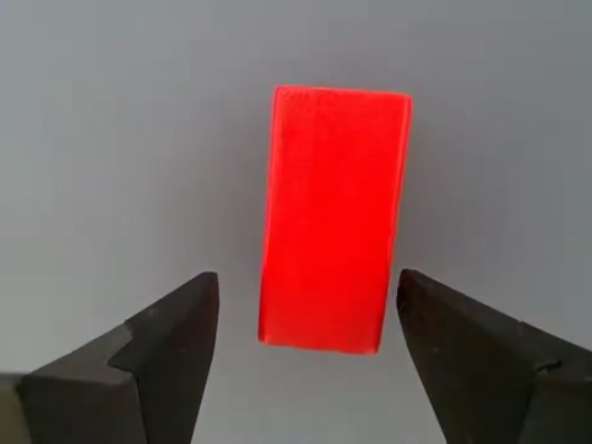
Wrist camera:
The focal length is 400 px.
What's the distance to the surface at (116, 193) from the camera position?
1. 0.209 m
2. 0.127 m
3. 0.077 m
2
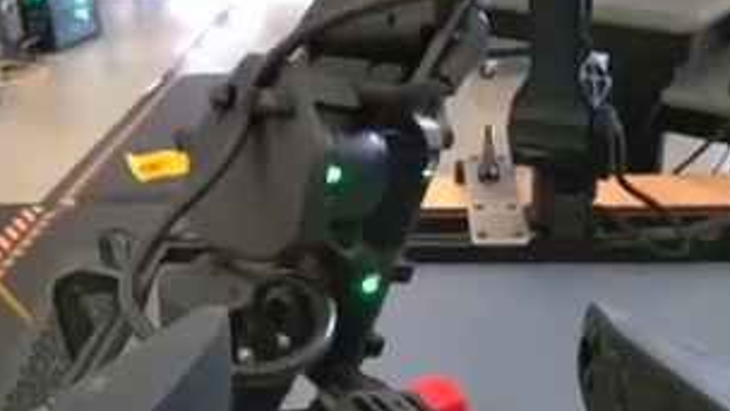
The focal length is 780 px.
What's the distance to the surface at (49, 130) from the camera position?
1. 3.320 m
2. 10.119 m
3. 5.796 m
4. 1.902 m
1
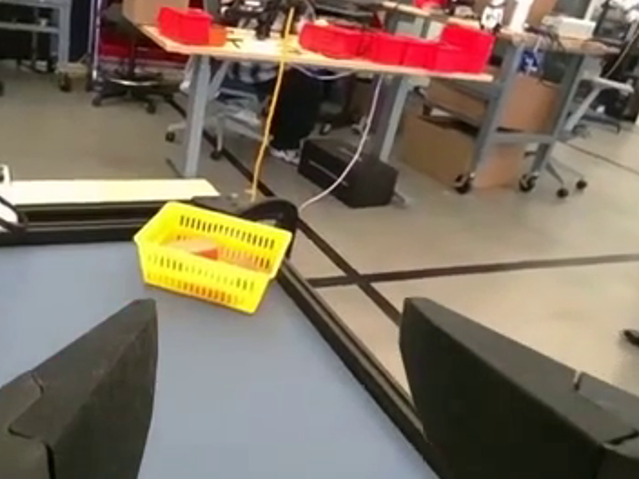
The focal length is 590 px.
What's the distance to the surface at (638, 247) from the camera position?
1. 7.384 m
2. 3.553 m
2
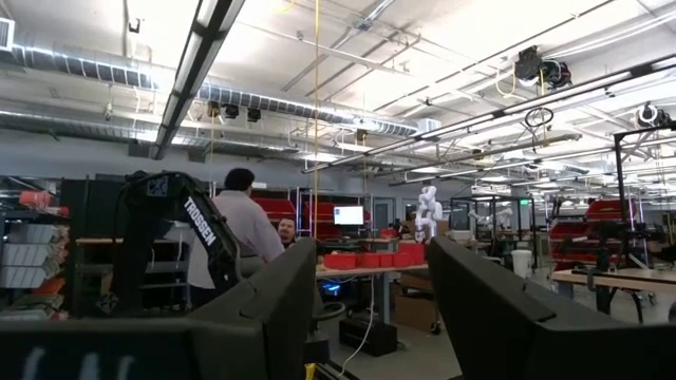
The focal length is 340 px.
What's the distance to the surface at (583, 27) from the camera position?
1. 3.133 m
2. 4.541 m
1
